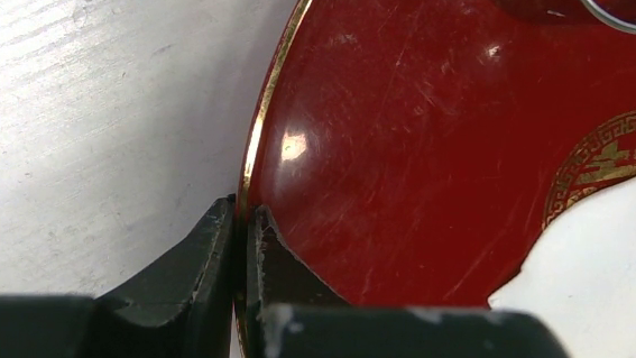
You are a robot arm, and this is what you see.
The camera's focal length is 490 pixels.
### Of the right or left border of the picture, which does the dough sit nearer to?
right

### If the dough were slid right in the camera's view with the gripper held still, would the two get closer?
no

